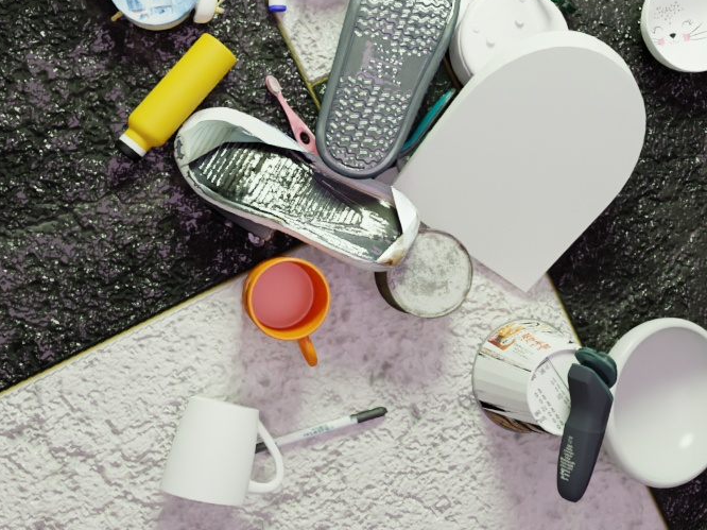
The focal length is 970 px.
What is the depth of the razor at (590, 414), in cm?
92.4
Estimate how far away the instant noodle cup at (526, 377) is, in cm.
100.3
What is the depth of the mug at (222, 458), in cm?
94.4
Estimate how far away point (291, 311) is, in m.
0.920
